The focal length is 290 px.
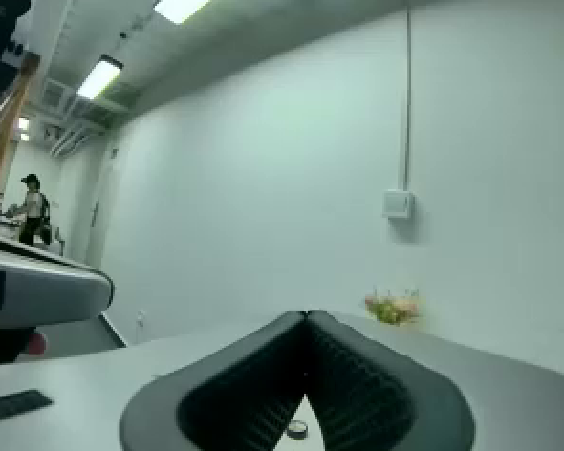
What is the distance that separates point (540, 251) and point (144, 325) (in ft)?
7.692

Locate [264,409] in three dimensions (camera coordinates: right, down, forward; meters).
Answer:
(-0.006, 0.061, 0.090)

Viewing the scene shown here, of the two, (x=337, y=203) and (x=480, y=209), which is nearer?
(x=480, y=209)

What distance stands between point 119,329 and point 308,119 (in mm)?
2450

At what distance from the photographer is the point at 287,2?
1.498 m

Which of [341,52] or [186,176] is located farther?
[186,176]

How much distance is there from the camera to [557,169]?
58.3 centimetres

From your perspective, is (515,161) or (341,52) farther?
(341,52)

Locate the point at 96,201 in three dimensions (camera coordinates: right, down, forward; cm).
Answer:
(-260.5, -25.9, 374.1)

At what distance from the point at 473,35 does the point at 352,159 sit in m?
0.646

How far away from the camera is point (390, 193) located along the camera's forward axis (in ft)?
2.912

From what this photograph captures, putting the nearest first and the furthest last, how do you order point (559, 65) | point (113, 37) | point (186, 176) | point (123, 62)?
point (559, 65), point (186, 176), point (113, 37), point (123, 62)

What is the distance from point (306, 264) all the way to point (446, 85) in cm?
84.2

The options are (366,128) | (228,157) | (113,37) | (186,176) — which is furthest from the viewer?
(113,37)

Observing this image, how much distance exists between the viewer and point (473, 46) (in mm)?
753

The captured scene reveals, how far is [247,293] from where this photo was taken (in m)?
1.351

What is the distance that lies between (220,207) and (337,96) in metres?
0.864

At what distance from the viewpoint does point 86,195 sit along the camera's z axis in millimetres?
4314

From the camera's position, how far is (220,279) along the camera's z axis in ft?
4.934

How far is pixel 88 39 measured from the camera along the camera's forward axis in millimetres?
2207

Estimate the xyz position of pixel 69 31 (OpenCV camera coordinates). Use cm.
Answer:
(-211.7, -176.5, 208.4)

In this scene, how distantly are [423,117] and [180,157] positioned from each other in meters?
1.731

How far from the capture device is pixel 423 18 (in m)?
0.883
